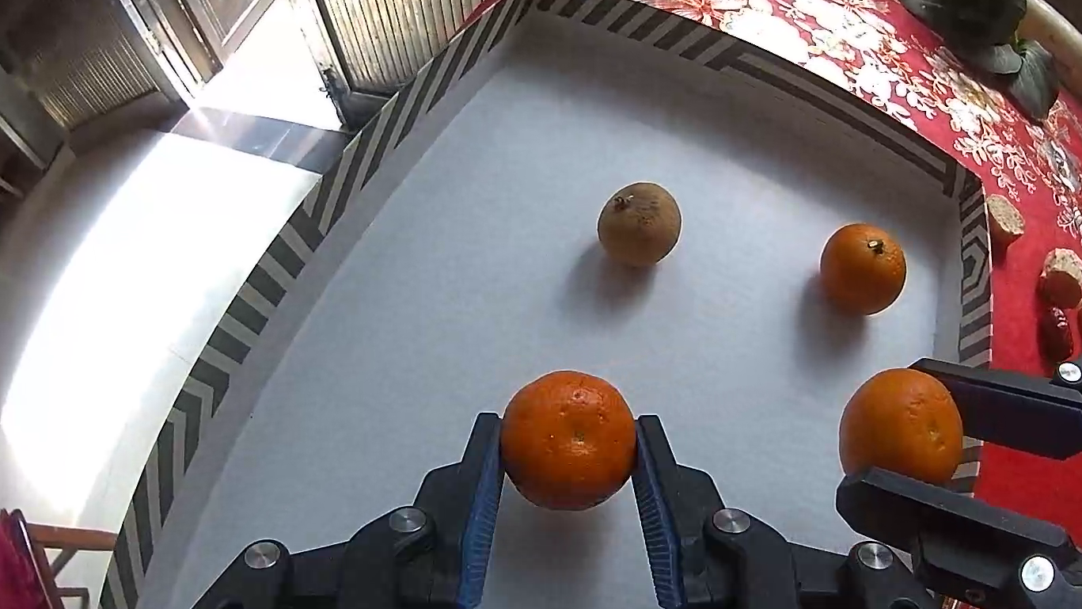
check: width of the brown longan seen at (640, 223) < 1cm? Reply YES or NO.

NO.

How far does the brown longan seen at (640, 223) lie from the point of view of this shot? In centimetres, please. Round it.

About 15cm from the camera.

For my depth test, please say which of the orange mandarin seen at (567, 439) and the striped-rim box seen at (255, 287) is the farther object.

It's the striped-rim box.

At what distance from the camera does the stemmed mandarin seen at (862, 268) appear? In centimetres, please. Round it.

Around 14cm.

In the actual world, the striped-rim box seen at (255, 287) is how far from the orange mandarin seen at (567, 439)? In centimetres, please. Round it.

Close to 10cm.

